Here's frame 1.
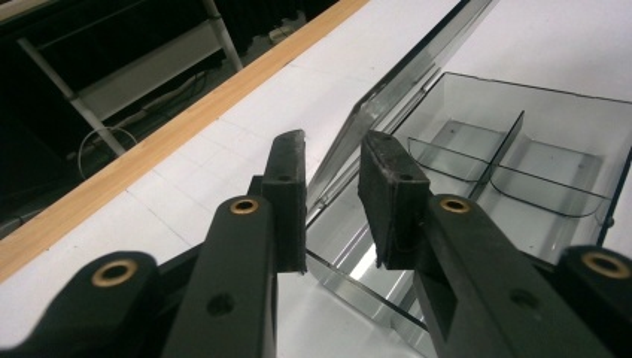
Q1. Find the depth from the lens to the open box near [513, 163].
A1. Depth: 9.2 in.

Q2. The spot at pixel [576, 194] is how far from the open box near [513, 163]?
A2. That's roughly 1.7 in.

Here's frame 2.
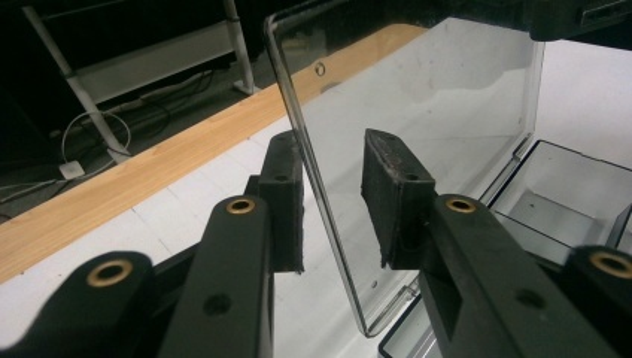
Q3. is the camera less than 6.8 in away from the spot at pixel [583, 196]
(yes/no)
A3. No

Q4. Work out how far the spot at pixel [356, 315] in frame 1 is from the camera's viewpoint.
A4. That's 7.4 in.

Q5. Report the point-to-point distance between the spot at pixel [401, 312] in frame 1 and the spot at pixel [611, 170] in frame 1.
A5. Best guess: 7.3 in.

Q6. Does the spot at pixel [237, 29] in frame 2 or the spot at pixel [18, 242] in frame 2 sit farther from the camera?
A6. That would be the spot at pixel [237, 29] in frame 2.

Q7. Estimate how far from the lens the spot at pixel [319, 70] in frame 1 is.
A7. Roughly 15.4 in.

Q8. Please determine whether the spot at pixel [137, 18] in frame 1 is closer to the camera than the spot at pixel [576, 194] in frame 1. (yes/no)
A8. No

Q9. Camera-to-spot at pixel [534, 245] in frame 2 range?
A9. About 8.2 in from the camera.

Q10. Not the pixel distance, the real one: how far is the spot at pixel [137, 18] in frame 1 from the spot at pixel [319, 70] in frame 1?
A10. 55.2 in

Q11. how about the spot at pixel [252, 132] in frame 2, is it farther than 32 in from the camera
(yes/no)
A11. No

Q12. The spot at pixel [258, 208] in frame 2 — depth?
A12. That's 2.9 in.

